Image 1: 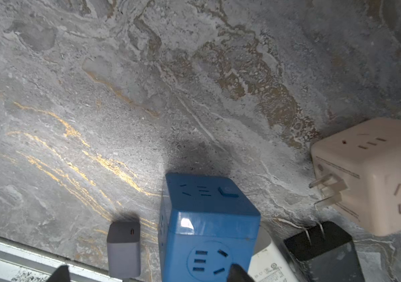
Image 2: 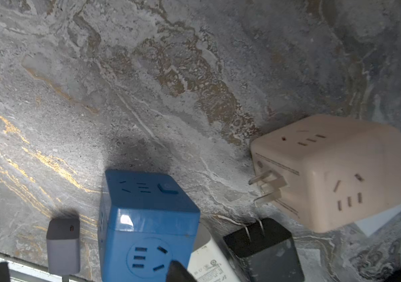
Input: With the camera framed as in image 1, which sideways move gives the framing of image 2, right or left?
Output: Right
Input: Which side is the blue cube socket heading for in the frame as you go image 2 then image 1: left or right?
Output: Right
